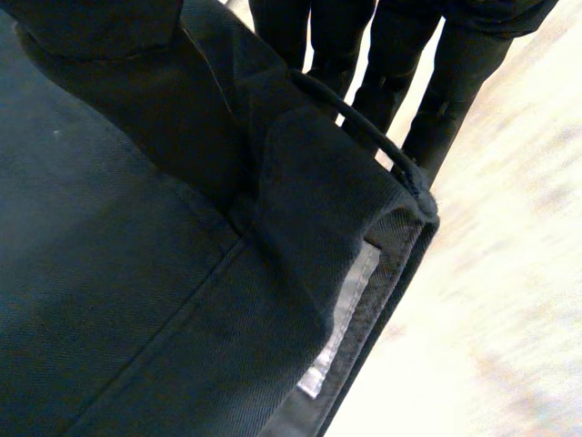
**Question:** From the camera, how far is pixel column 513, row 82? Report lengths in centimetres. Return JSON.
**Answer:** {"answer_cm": 54.5}

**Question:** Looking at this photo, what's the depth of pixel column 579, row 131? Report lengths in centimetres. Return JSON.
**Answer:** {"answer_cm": 50.0}

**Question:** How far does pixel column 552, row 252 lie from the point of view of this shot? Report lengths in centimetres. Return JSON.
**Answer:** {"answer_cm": 50.5}

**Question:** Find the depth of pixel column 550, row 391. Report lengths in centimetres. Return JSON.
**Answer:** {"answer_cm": 49.4}

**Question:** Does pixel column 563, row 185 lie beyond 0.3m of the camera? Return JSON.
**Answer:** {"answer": true}

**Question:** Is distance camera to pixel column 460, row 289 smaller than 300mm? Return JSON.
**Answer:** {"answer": false}

